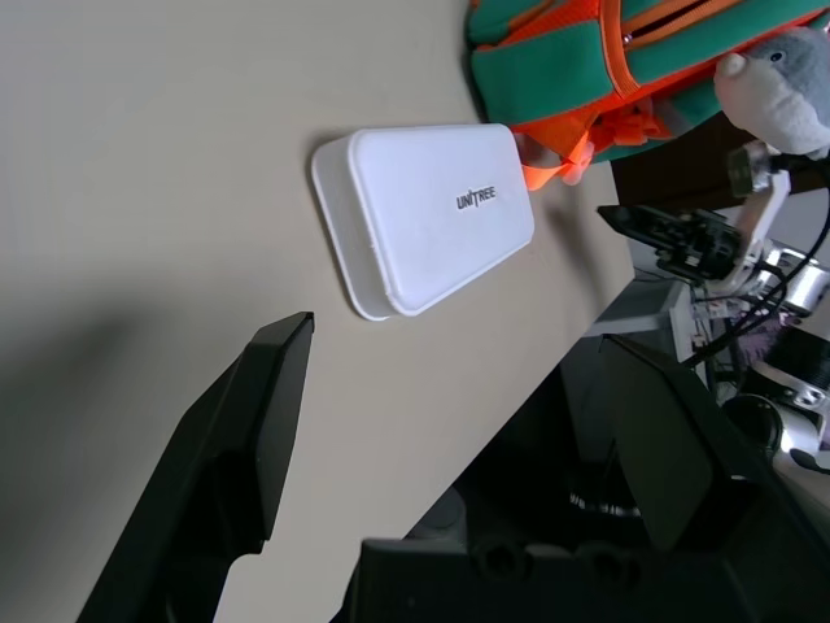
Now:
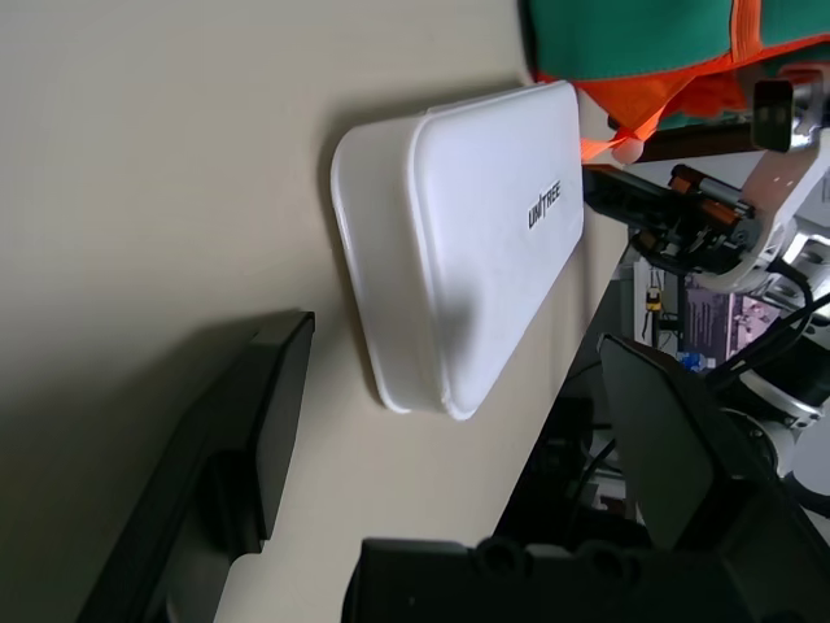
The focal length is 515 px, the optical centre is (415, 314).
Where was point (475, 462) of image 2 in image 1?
[450, 394]
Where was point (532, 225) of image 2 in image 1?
[462, 207]
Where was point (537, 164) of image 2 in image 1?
[468, 168]
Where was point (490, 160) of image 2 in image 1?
[415, 156]
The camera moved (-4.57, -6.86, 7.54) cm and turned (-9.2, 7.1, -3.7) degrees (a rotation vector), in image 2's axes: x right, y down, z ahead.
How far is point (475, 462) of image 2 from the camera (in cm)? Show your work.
Match in image 1: (450, 394)
Lens distortion: small
With the camera's turn undone = (450, 394) rotated by (9.2, -7.1, 3.7) degrees = (383, 311)
Disparity in y = 311 - 462 = -151 px
Pixels from centre = 311 - 314 = -3 px
Depth = (focal length * move down - pixels from centre * move ahead) / disparity = (515 * (-6.86) - (-3) * 7.54) / (-151) = (-3532.9 - (-22.62)) / (-151) = -3510.28 / (-151) = 23.2 cm
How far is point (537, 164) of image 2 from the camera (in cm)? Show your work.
Match in image 1: (468, 168)
Lens distortion: small
With the camera's turn undone = (468, 168) rotated by (9.2, -7.1, 3.7) degrees = (418, 77)
Disparity in x = 418 - 537 = -119 px
Pixels from centre = 418 - 415 = 3 px
Depth = (focal length * move right - pixels from centre * move ahead) / disparity = (515 * (-4.57) - 3 * 7.54) / (-119) = (-2353.55 - 22.62) / (-119) = -2376.17 / (-119) = 20.0 cm
